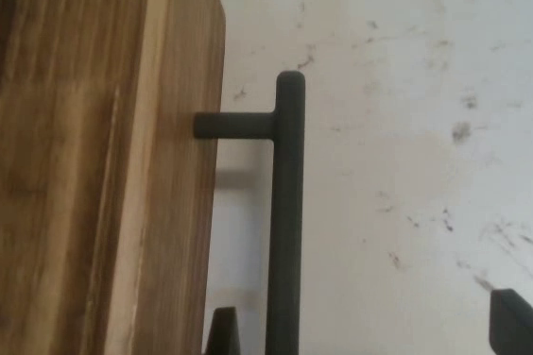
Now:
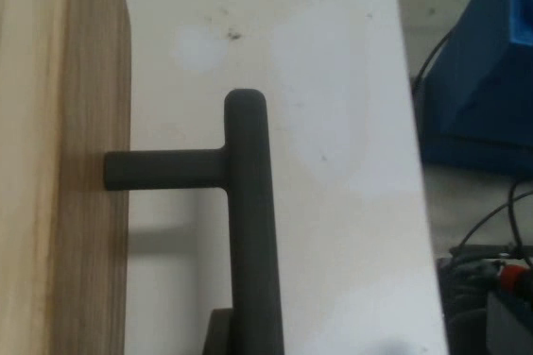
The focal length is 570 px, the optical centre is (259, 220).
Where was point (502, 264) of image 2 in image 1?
out of view
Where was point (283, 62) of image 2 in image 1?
out of view
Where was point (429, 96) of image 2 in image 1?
out of view
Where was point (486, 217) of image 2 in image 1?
out of view
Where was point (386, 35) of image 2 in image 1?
out of view
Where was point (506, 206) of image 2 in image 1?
out of view
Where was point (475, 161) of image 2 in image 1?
out of view
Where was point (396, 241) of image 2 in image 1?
out of view
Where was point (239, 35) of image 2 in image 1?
out of view
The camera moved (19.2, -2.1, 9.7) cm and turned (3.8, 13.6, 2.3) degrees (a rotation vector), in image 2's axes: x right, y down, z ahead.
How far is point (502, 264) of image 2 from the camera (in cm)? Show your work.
In image 1: out of view, so can't triangulate
Estimated depth ≈ 69.7 cm
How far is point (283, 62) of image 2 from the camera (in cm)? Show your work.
In image 1: out of view, so can't triangulate
Estimated depth ≈ 29.1 cm
